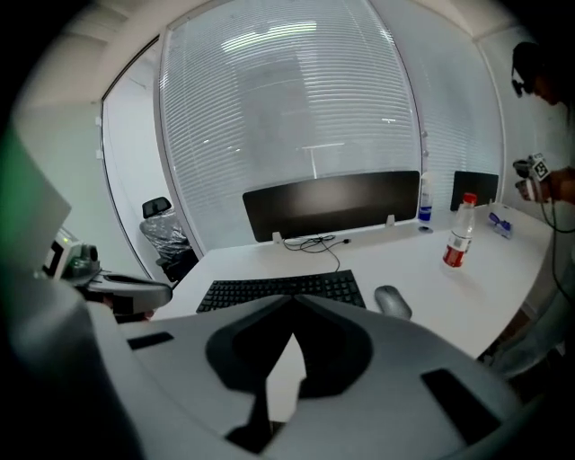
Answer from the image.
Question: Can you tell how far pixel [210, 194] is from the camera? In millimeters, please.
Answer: Roughly 599 millimeters.

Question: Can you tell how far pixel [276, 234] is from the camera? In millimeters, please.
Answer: Roughly 606 millimeters.

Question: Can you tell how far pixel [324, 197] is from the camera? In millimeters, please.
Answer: Roughly 531 millimeters.

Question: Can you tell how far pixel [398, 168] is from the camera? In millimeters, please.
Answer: Roughly 487 millimeters.

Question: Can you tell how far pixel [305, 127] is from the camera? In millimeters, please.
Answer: Roughly 467 millimeters.

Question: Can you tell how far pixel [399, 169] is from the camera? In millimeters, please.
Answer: Roughly 488 millimeters.

